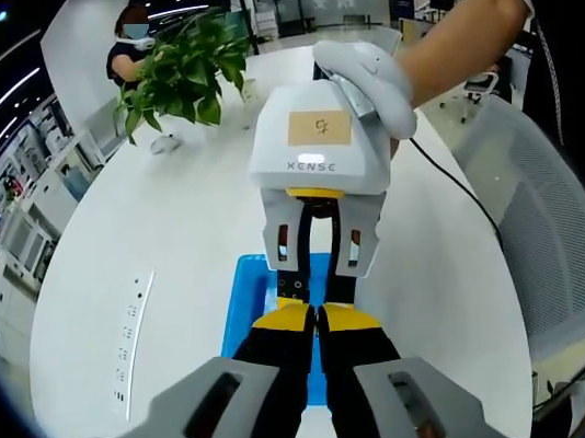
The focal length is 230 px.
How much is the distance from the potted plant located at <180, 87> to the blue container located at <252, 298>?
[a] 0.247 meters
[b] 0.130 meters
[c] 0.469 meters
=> c
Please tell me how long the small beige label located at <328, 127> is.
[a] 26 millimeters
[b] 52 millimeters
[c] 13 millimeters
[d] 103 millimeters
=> a
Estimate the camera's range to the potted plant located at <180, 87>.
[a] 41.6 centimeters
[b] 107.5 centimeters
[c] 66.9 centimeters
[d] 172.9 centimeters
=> a
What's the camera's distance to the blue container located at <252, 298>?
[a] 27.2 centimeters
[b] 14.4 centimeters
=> a
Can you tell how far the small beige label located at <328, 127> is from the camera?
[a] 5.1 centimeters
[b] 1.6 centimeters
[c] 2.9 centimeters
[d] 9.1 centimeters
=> d
